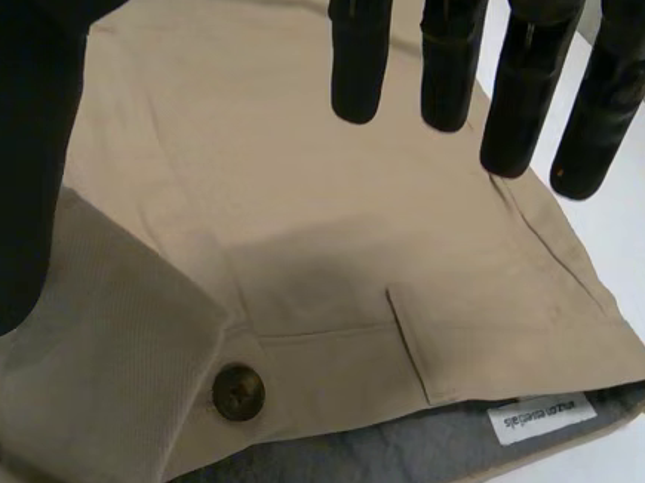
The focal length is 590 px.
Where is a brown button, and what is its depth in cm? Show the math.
Location: (240, 391)
Endpoints: (237, 363), (237, 421)
Span in the image = 421 - 363 = 58 px
Physical span ≈ 1.9 cm
Distance = focal length * physical span / span in the image = 590 * 1.9 / 58 = 19.3 cm
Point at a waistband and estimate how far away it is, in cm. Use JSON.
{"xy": [334, 380], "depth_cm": 22.5}
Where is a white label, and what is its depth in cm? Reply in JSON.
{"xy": [541, 417], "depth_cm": 27.5}
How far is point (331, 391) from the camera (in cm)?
22.2
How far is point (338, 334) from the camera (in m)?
0.24
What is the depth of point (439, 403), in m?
0.24
